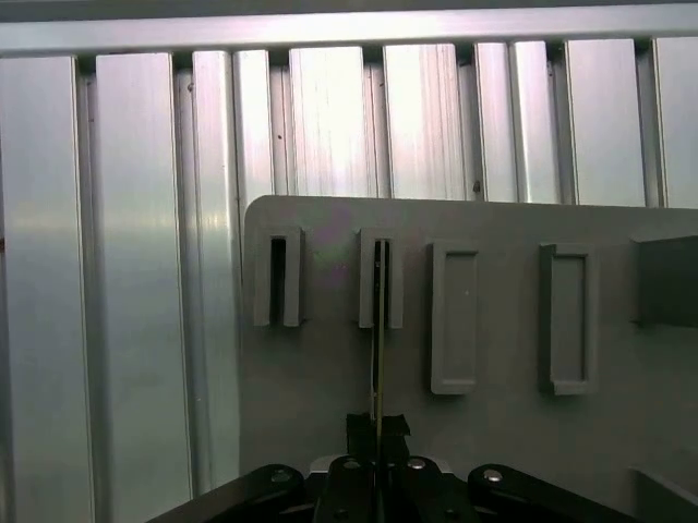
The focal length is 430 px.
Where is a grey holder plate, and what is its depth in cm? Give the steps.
Position in the image: (521, 362)
Edges: (466, 473), (476, 203)
Size in the image = sqrt((476 - 466)^2 + (473 - 203)^2) = 270 px
Real size: about 10.8 cm
Distance from the camera = focal length * real size / size in the image = 430 * 10.8 / 270 = 17.2 cm
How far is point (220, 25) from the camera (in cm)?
17.8
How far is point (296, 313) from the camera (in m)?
0.157
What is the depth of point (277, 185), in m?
0.182
